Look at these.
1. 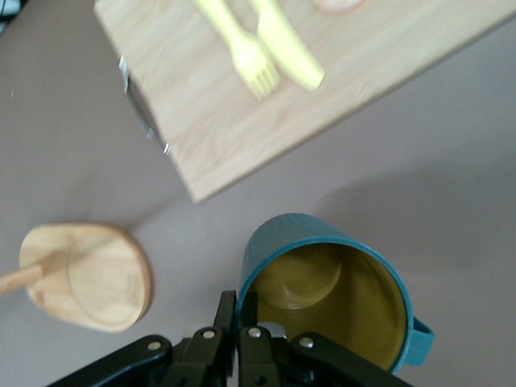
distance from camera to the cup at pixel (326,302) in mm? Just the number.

211

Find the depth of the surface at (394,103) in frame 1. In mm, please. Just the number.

260

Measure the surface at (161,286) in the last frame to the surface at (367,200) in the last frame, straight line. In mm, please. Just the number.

246

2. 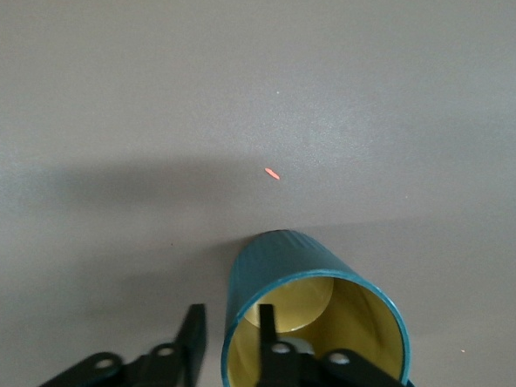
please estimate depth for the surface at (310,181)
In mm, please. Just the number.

230

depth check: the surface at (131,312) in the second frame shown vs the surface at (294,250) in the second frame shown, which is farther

surface at (131,312) in the second frame shown

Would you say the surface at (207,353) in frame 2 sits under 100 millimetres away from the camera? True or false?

False.

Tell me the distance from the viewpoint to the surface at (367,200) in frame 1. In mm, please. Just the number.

277

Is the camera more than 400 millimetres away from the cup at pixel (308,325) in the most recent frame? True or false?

False.

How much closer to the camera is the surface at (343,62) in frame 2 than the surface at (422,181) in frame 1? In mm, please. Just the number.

39

